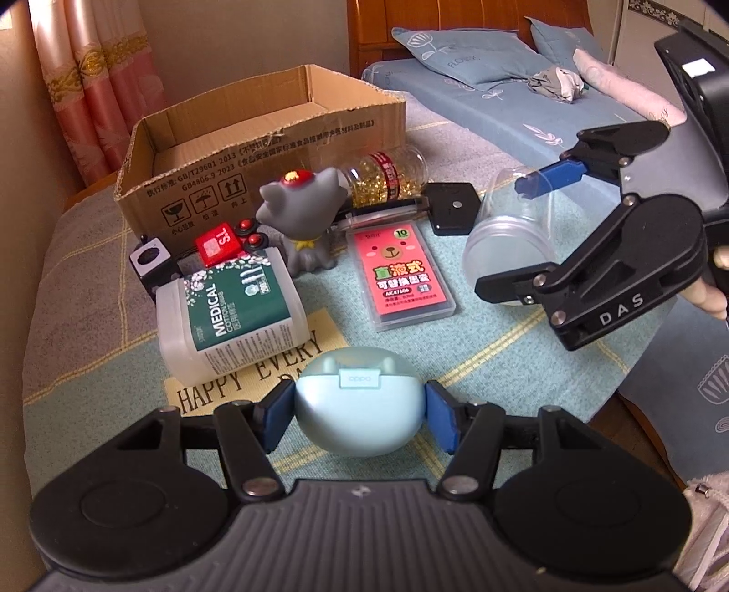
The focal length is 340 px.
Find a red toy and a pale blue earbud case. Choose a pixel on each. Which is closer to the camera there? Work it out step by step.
Red toy: pixel (219, 239), depth ≈ 23.1 cm
Pale blue earbud case: pixel (359, 401), depth ≈ 13.5 cm
Compare the depths: 13.5 < 23.1
Closer to the camera: pale blue earbud case
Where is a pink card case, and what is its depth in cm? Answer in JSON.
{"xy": [401, 273], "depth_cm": 22.8}
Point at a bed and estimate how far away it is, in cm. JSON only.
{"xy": [524, 100], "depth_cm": 79.1}
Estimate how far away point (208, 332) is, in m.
0.167
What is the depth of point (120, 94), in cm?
43.2
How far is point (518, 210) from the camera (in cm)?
16.6
